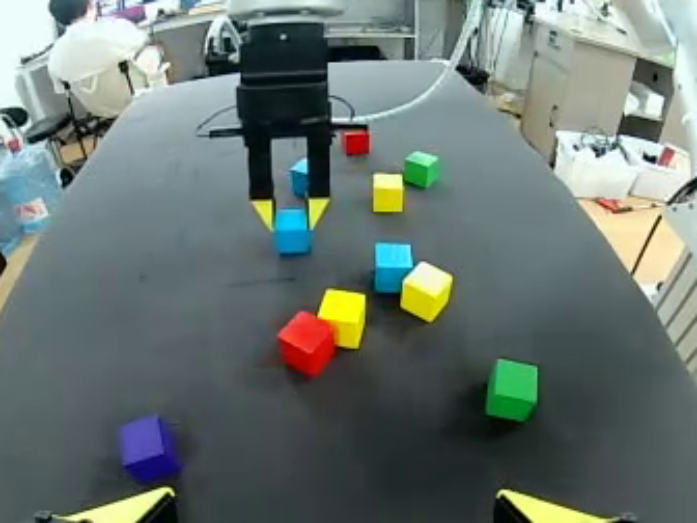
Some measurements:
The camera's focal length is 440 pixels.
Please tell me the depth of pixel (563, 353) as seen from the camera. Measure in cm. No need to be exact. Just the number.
32

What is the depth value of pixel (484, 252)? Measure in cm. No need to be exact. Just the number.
42

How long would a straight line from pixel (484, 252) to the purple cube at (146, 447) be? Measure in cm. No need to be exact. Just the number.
34

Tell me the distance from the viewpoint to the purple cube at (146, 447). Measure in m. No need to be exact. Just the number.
0.23

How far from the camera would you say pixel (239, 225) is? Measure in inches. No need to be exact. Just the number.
18

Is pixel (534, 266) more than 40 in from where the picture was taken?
no

